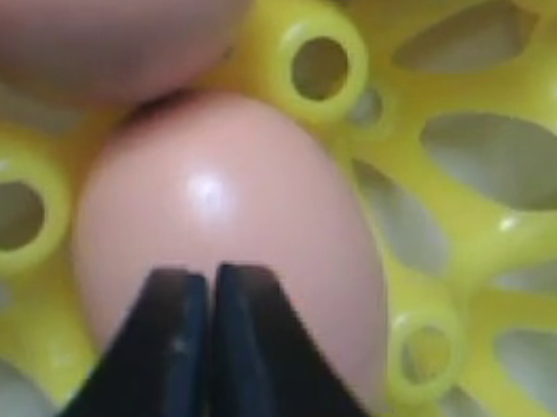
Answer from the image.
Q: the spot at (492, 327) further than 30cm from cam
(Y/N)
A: N
